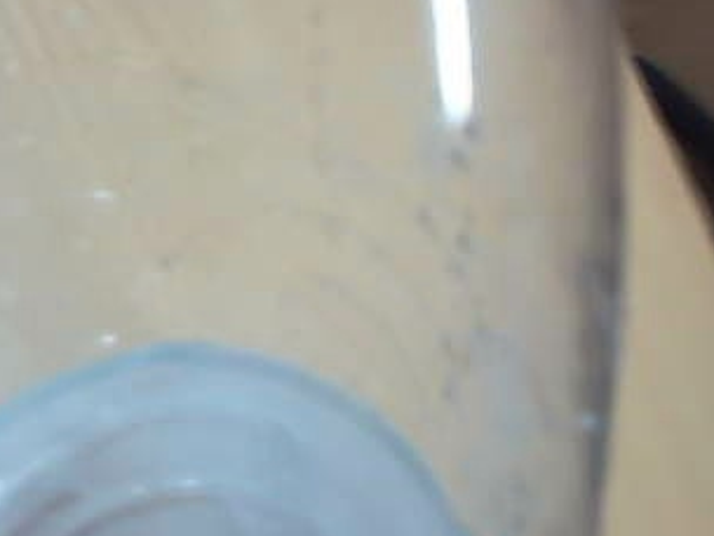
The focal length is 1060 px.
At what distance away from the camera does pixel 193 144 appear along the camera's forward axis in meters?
0.349

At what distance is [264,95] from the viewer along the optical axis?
0.382 metres

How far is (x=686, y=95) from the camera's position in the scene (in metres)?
1.355

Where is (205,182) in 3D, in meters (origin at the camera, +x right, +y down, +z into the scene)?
(-0.049, -0.028, 0.346)

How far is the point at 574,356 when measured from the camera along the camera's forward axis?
497 mm

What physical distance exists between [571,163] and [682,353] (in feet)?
0.431

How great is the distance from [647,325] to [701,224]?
15.9cm

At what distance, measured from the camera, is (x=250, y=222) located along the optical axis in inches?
14.00

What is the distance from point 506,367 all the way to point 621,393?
0.345ft

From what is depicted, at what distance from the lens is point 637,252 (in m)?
0.606

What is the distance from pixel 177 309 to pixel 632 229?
358 millimetres

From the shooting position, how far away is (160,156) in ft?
1.105

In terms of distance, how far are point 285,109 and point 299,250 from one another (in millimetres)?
54

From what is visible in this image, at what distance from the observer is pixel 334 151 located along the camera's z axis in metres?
0.401

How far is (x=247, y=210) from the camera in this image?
0.356 meters

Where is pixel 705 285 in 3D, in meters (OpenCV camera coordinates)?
(0.216, 0.012, 0.678)

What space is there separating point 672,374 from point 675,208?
0.141 metres

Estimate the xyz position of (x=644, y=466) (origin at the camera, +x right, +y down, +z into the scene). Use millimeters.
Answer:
(138, 96, 519)
